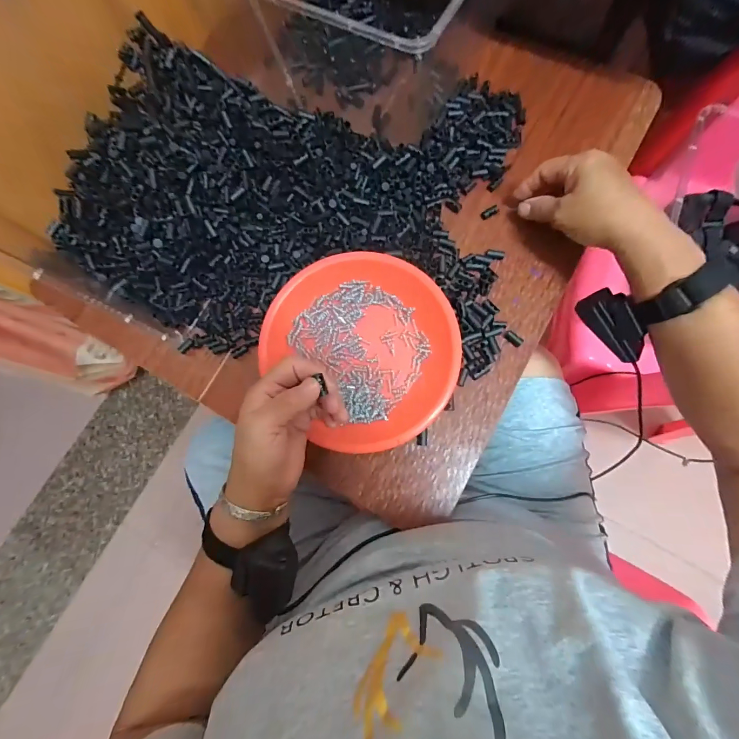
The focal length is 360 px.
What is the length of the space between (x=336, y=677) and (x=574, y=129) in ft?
1.83

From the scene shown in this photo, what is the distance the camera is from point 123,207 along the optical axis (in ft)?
1.23

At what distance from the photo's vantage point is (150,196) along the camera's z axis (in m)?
0.37

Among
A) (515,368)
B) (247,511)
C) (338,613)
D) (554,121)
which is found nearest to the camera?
(338,613)

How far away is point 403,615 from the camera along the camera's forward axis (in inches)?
8.64

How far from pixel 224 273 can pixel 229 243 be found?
32 mm

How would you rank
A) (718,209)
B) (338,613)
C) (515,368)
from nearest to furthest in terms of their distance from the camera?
(338,613) < (515,368) < (718,209)

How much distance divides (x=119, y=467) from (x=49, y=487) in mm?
188

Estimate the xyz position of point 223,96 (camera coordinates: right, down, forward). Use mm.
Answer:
(-157, -293, 390)

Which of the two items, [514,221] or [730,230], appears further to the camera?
[730,230]

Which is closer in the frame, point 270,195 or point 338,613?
point 338,613

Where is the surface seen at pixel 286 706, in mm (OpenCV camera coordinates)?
(-45, 180, 194)

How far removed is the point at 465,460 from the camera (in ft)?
1.19

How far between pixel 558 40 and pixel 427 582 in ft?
2.12

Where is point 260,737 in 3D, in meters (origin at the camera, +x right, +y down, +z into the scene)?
(-0.055, 0.187, 0.184)

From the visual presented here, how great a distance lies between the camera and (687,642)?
0.18 meters

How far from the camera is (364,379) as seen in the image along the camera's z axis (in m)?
0.38

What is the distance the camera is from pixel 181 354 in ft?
1.33

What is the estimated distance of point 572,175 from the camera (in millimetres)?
325

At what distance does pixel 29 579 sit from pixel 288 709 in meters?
1.10

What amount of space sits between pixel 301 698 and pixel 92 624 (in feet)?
3.44

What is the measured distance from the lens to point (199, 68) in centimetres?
38.5

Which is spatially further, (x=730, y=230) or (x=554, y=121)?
(x=730, y=230)
